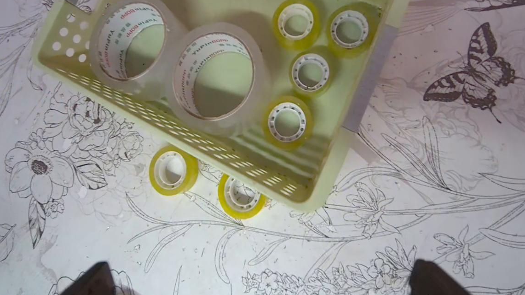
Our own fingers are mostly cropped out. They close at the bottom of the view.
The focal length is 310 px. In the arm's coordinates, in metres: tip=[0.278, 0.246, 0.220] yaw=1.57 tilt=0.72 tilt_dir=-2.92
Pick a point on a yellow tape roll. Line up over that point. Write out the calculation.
Yellow tape roll: pixel (175, 166)
Where the gripper would land: (307, 217)
Error right in the picture: about -0.139 m
Error up in the picture: about 0.045 m
Picture right, in the arm's axes = (cos(yaw), sin(yaw)) = (cos(1.57), sin(1.57)) = (0.001, 1.000)
Picture up, in the arm's axes = (-sin(yaw), cos(yaw)) = (-1.000, 0.001)
Move = error right * picture right + error up * picture up = -0.139 * (0.001, 1.000) + 0.045 * (-1.000, 0.001) = (-0.045, -0.139) m
Target = tip + move = (0.278, 0.246) + (-0.045, -0.139) = (0.233, 0.107) m
Length of the move = sqrt((-0.045)^2 + (-0.139)^2) = 0.146 m
Lined up already (within 0.02 m)? 0.146 >= 0.02, so no
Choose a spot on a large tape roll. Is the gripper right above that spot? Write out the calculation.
Large tape roll: pixel (138, 32)
Where the gripper would land: (307, 217)
Error right in the picture: about -0.193 m
Error up in the picture: about 0.190 m
Picture right, in the arm's axes = (cos(yaw), sin(yaw)) = (cos(1.57), sin(1.57)) = (0.001, 1.000)
Picture up, in the arm's axes = (-sin(yaw), cos(yaw)) = (-1.000, 0.001)
Move = error right * picture right + error up * picture up = -0.193 * (0.001, 1.000) + 0.190 * (-1.000, 0.001) = (-0.190, -0.193) m
Target = tip + move = (0.278, 0.246) + (-0.190, -0.193) = (0.088, 0.053) m
Length of the move = sqrt((-0.190)^2 + (-0.193)^2) = 0.271 m
Lined up (within 0.02 m)? 0.271 >= 0.02, so no
